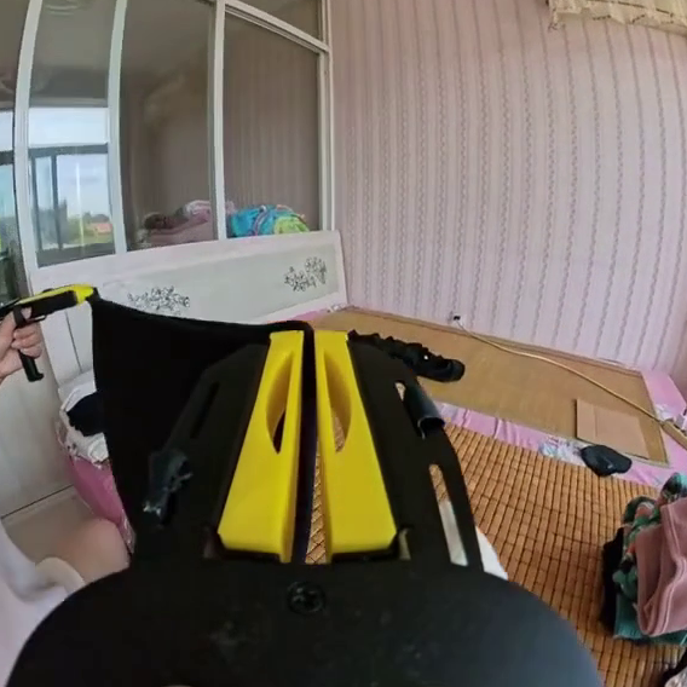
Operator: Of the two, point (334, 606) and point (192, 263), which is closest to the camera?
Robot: point (334, 606)
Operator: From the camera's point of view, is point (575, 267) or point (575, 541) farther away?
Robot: point (575, 267)
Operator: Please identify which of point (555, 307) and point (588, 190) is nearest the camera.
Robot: point (588, 190)
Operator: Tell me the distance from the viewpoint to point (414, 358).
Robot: 1.62m
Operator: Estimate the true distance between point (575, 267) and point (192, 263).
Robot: 2.04m
